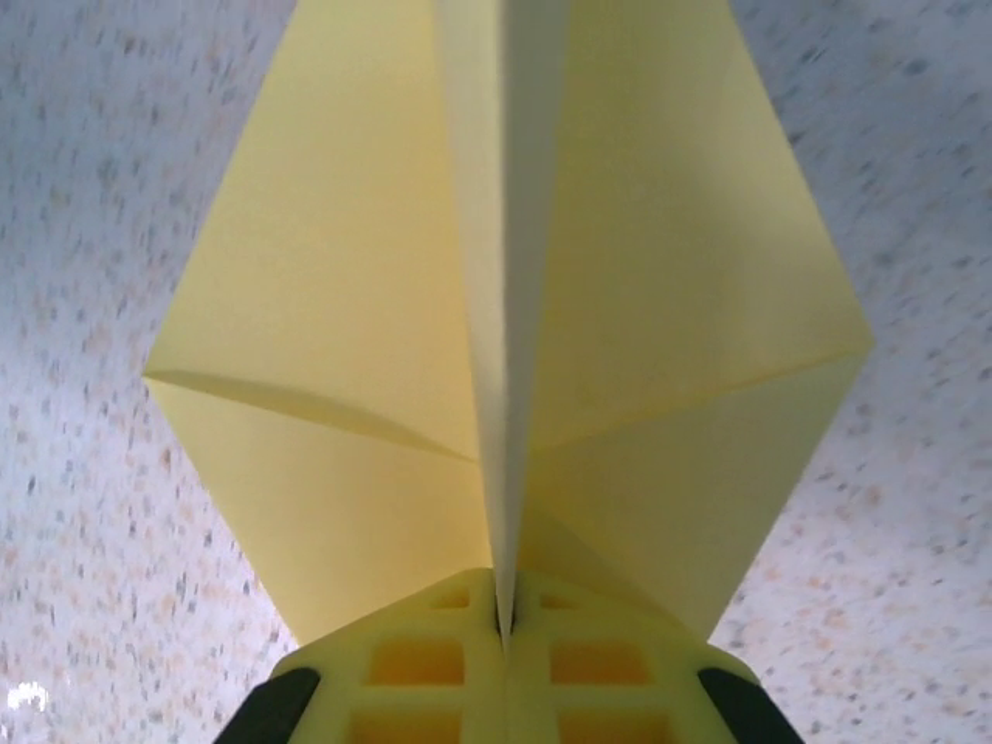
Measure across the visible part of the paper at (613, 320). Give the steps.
True span ≈ 9.3 cm
Edges: (166, 320), (862, 320)
Span in pixels = 862 - 166 = 696 px
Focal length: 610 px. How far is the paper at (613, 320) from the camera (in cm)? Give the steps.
Distance = focal length × true span / span in pixels = 610 × 9.3 / 696 = 8.2 cm
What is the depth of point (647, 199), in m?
0.078
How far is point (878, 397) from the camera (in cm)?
13.2
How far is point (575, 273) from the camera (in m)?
0.079
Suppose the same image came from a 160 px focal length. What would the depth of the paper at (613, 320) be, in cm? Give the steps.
Distance = focal length × true span / span in pixels = 160 × 9.3 / 696 = 2.1 cm
